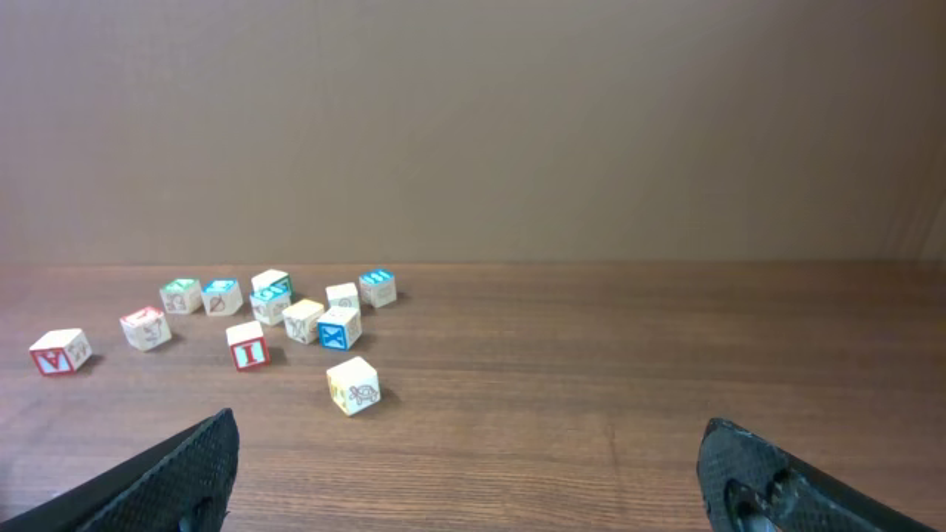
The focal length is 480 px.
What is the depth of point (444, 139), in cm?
58.4
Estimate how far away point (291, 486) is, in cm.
31.5
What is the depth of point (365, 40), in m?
0.54
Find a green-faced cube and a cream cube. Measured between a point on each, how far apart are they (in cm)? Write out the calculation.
Green-faced cube: at (182, 300), depth ≈ 53.3 cm
Cream cube: at (145, 327), depth ≈ 46.8 cm
Difference across the image ≈ 2.1 cm
Depth difference = 53.3 − 46.8 = 6.5 cm
Distance = √(difference across the image² + depth difference²) = √(2.1² + 6.5²) = 6.8 cm
